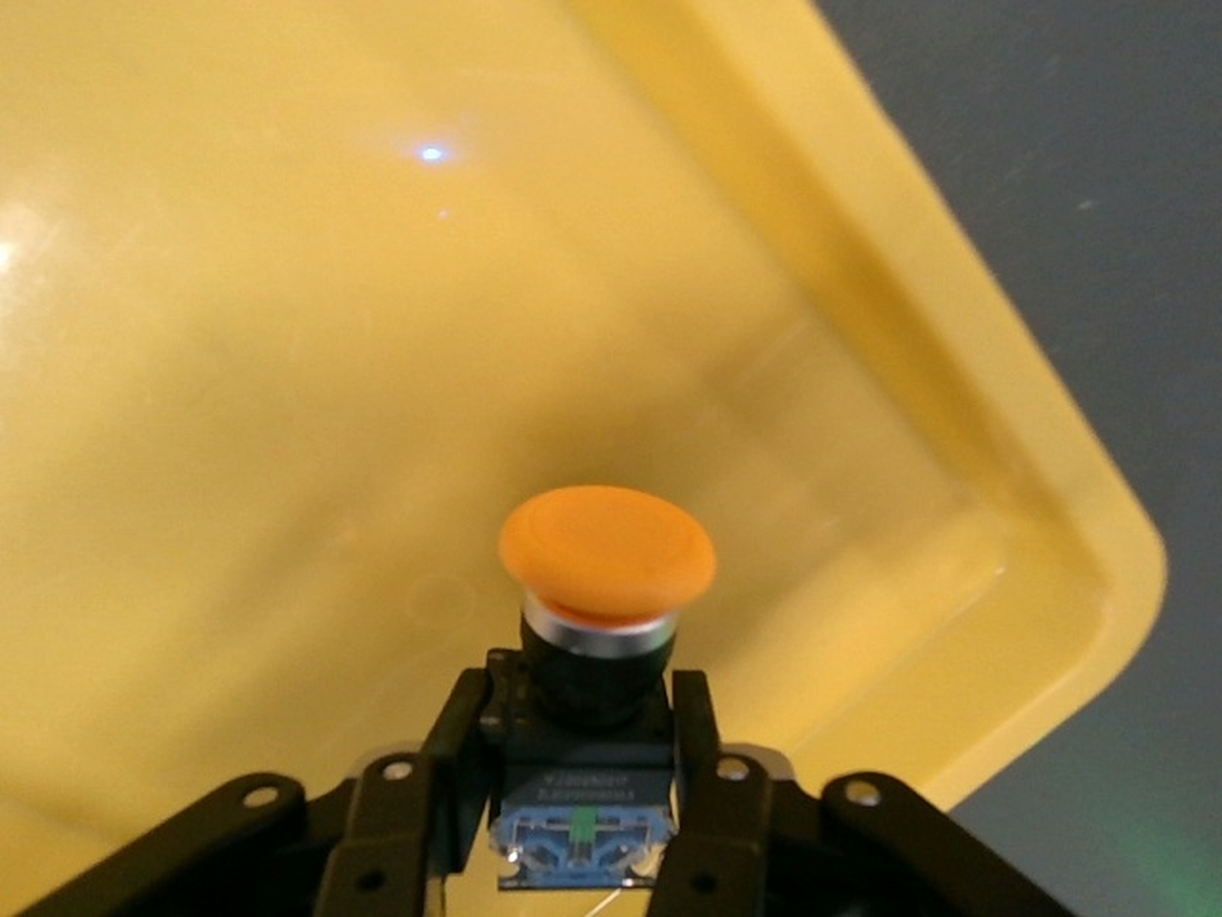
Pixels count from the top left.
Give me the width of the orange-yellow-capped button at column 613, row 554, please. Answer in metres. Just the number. 0.038
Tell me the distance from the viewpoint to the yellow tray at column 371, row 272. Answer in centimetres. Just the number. 14.3
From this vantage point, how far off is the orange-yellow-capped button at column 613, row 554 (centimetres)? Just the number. 13.0
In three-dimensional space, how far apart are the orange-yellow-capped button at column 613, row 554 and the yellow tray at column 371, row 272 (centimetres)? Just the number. 7.3
